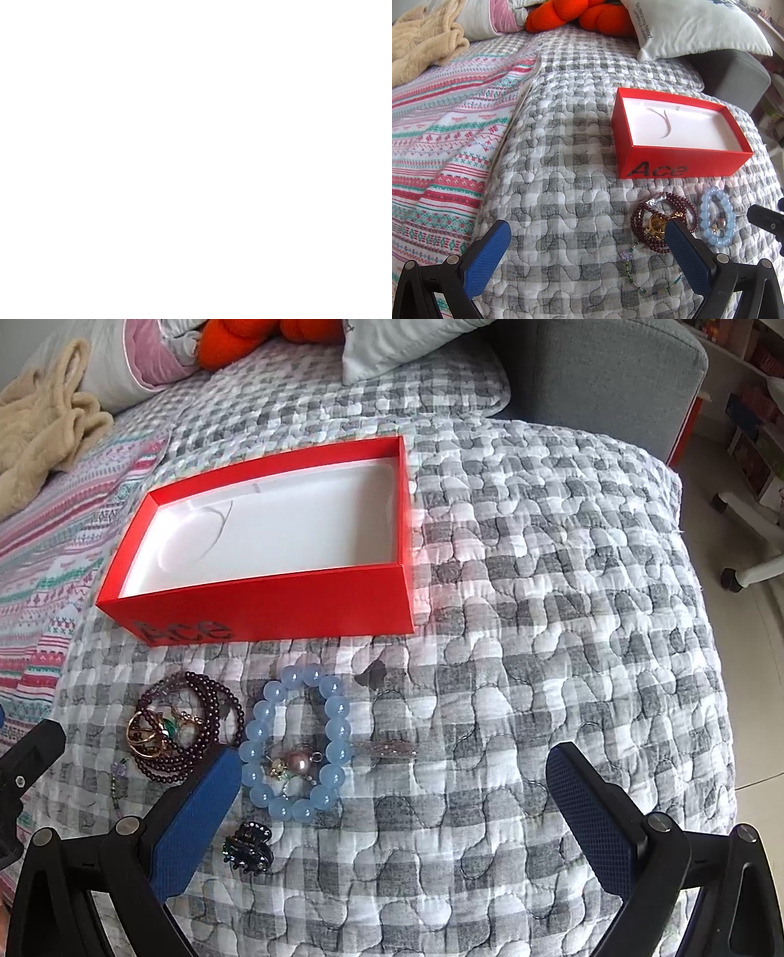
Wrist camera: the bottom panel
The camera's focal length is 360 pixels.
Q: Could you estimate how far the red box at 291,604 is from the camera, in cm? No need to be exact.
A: 16
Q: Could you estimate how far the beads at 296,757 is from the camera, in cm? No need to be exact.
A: 16
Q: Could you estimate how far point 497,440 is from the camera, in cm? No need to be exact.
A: 25
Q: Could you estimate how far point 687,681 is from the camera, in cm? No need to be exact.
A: 15
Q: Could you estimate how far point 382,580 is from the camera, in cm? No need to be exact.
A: 14
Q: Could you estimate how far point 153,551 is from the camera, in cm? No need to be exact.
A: 20
